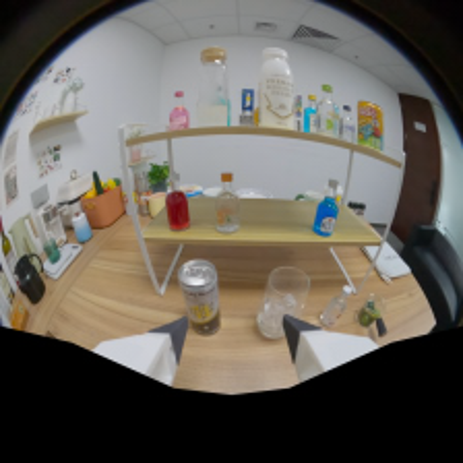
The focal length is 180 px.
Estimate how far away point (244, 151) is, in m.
1.883
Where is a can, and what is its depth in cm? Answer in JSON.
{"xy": [201, 296], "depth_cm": 23.3}
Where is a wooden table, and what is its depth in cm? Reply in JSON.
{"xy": [104, 290], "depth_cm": 36.5}
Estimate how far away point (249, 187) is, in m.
2.092
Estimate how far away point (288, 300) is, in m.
0.218
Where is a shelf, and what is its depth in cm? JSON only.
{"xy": [269, 222], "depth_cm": 33.9}
